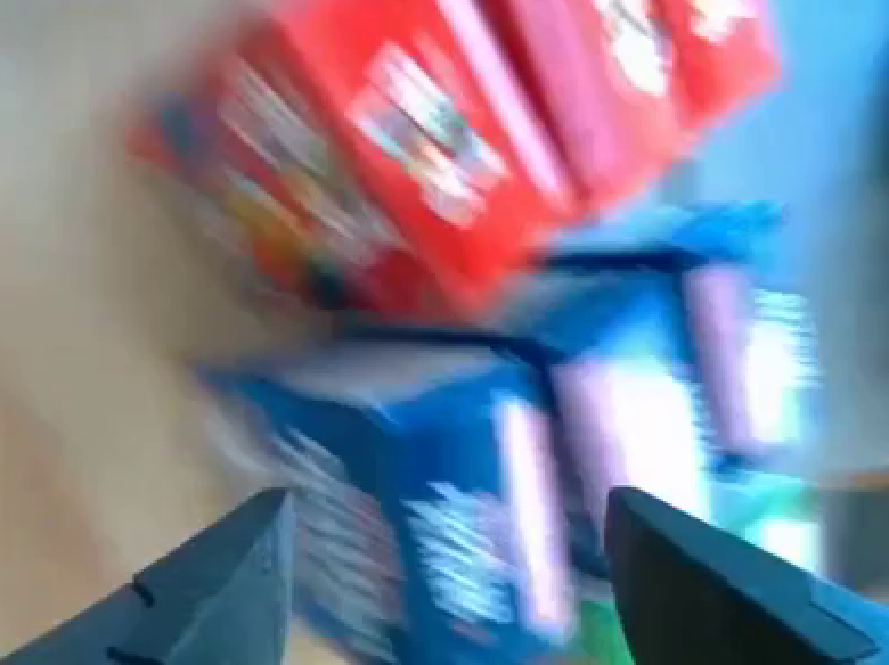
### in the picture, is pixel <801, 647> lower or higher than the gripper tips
Lower

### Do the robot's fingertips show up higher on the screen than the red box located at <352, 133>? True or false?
False

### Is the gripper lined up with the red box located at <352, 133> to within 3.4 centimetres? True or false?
False

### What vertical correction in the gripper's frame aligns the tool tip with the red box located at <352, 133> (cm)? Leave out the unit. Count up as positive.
5.2

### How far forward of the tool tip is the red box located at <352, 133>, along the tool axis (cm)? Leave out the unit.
5.4

